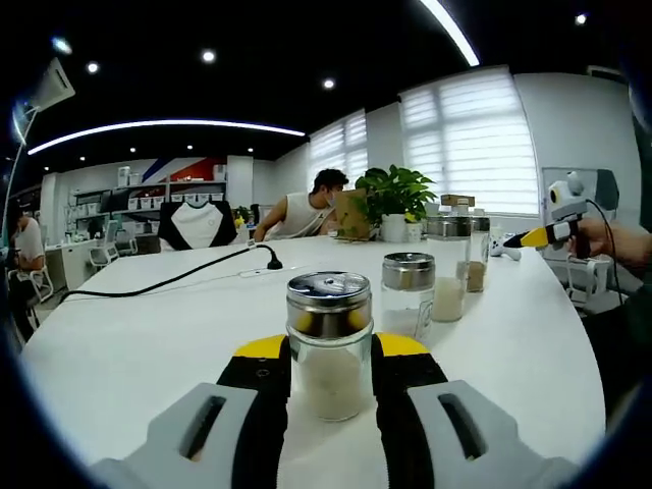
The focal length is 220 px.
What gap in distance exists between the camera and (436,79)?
193.5 cm

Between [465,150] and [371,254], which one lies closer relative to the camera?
[371,254]

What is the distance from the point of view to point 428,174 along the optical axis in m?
2.330

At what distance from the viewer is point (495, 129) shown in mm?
1564

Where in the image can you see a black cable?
[175,279]

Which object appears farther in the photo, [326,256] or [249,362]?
[326,256]

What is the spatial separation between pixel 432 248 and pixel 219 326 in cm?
26.2

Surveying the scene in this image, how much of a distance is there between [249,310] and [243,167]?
16.946 feet

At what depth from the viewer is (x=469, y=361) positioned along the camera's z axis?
0.138m

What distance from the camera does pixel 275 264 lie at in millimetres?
482

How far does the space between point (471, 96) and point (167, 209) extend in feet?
9.969

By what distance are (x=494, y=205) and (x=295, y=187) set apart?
3921 millimetres

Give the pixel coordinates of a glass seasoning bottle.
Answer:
(328,379)

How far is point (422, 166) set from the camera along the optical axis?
238.0cm

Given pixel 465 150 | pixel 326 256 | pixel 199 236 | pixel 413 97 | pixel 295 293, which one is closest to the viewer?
pixel 295 293

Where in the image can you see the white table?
(153, 346)

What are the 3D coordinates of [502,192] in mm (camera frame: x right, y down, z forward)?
(1748, -524, 1655)

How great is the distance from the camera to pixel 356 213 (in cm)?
99.6

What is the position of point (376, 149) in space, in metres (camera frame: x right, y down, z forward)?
(0.626, -1.355, 2.859)

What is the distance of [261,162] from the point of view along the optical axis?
5.110 meters
